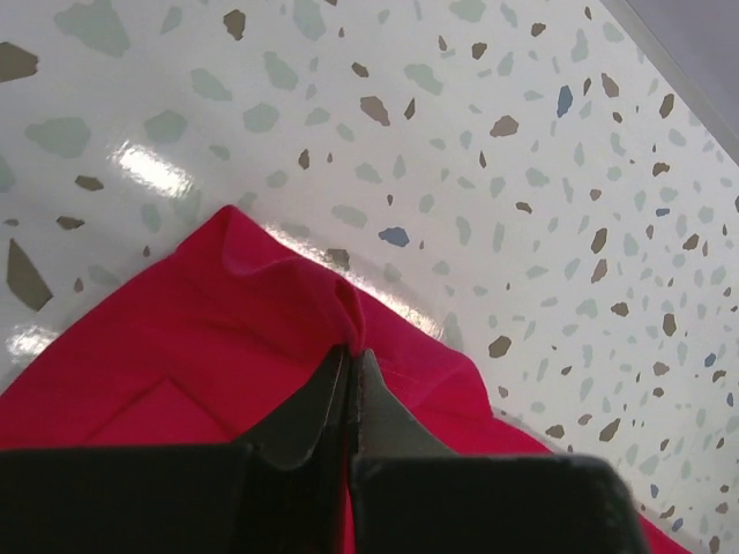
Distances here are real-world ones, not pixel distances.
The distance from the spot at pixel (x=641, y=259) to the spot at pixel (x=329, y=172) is 25.8 cm.
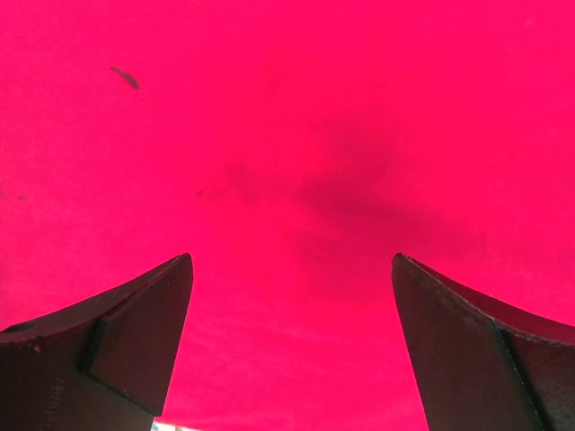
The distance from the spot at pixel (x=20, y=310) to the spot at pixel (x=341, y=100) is 30.0 cm.
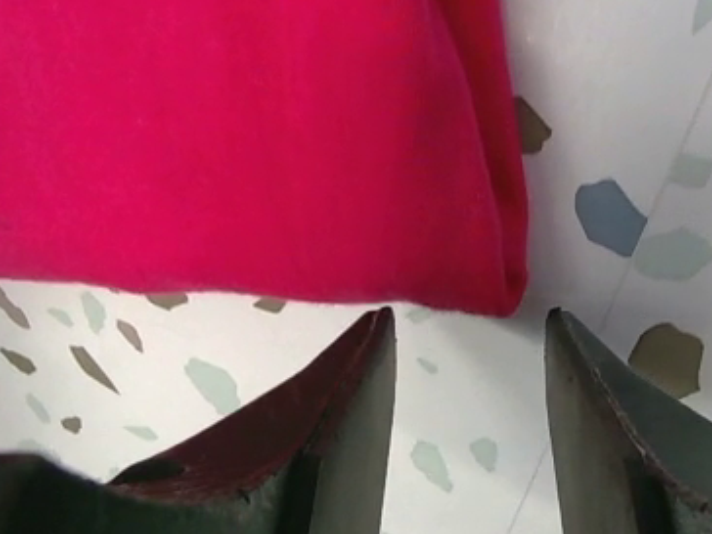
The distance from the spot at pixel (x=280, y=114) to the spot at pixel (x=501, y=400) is 7.8 cm.
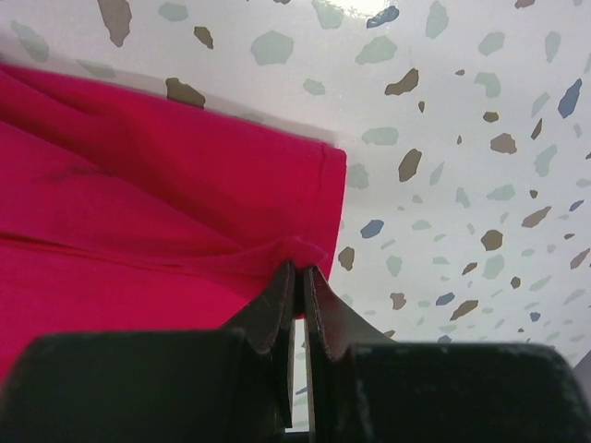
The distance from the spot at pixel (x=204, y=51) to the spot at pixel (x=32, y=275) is 14.3 cm.
